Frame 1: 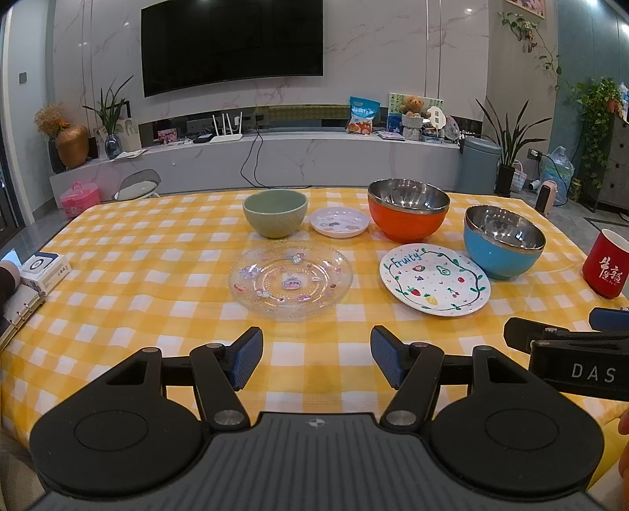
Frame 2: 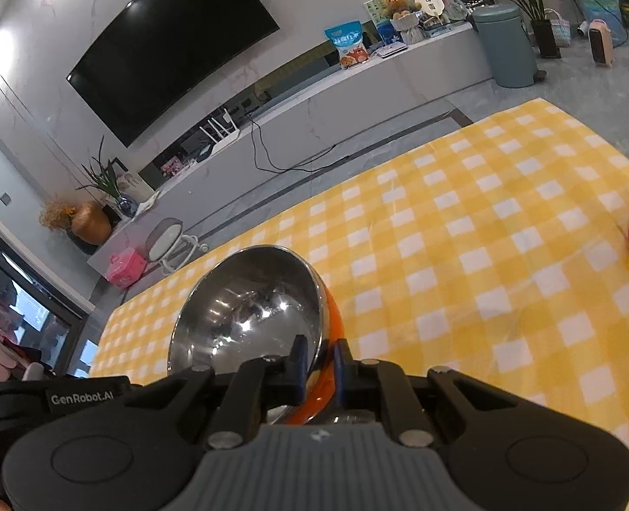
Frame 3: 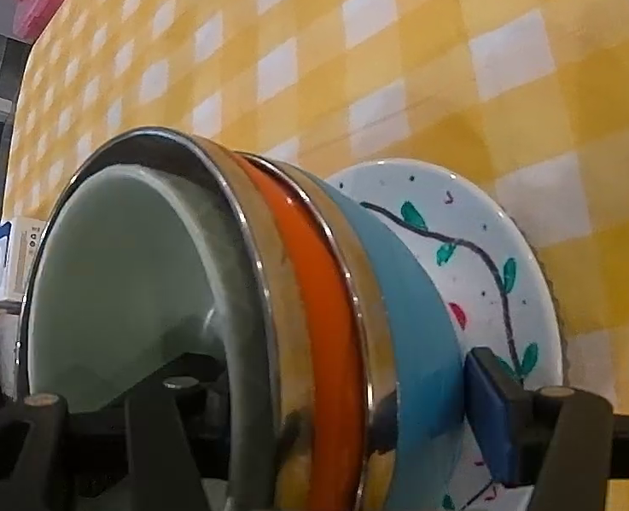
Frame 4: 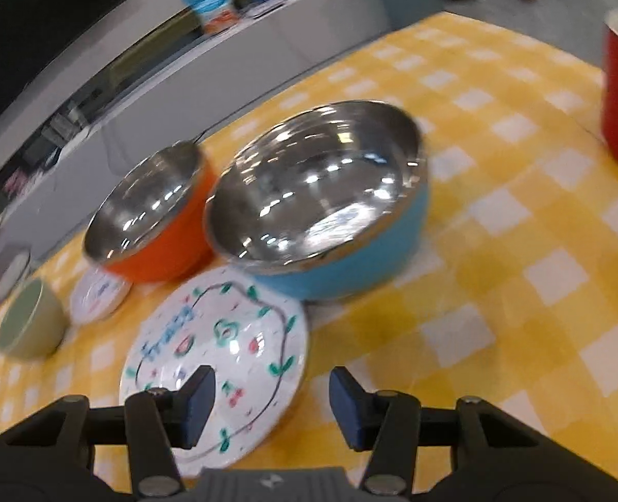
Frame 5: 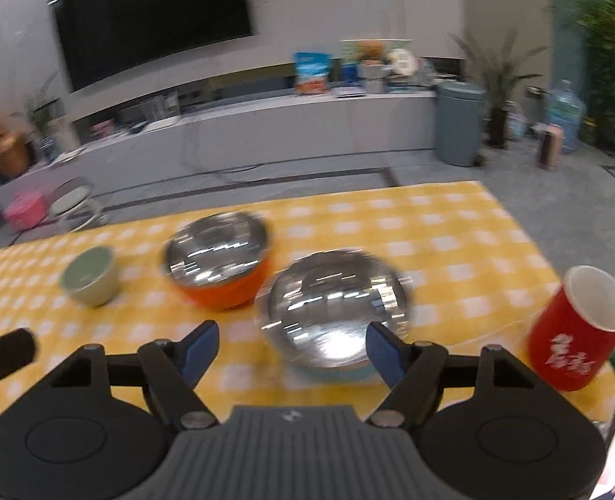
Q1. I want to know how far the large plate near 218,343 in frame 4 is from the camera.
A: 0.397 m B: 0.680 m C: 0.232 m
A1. C: 0.232 m

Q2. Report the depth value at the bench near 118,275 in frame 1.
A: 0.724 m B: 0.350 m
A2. B: 0.350 m

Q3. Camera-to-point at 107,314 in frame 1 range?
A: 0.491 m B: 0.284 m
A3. B: 0.284 m

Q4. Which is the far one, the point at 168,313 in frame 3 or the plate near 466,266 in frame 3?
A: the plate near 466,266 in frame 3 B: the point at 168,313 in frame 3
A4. A: the plate near 466,266 in frame 3

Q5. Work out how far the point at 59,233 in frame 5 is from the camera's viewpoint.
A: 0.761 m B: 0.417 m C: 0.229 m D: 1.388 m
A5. D: 1.388 m

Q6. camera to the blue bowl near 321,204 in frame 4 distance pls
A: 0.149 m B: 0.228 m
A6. B: 0.228 m

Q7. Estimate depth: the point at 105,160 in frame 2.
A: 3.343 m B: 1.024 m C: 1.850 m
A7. C: 1.850 m

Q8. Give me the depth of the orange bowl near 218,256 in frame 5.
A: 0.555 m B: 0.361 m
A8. B: 0.361 m

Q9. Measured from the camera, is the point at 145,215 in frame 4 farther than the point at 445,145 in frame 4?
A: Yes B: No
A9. A: Yes

